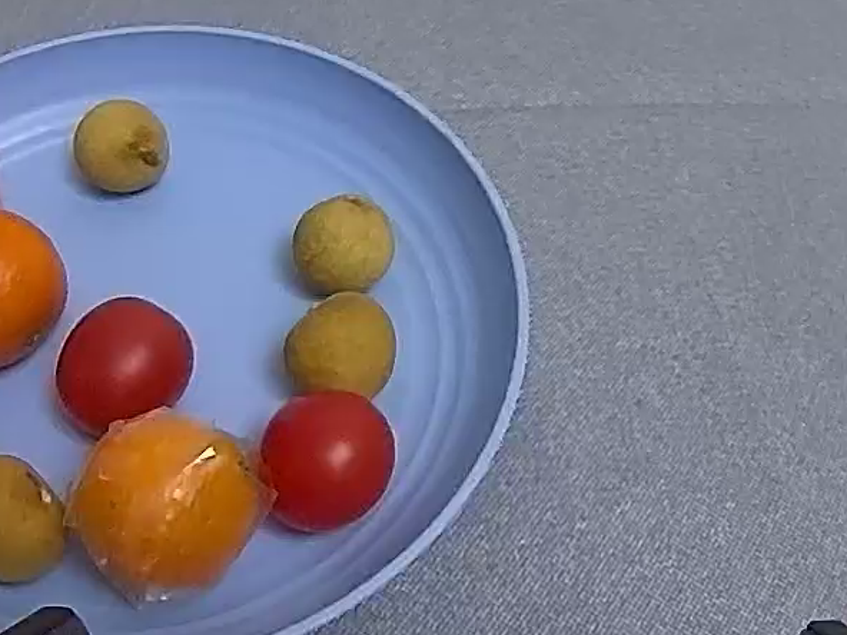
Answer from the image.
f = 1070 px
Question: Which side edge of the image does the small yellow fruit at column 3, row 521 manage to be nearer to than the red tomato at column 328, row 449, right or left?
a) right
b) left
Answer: b

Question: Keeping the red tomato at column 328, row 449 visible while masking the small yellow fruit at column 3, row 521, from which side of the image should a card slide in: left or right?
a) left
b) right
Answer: a

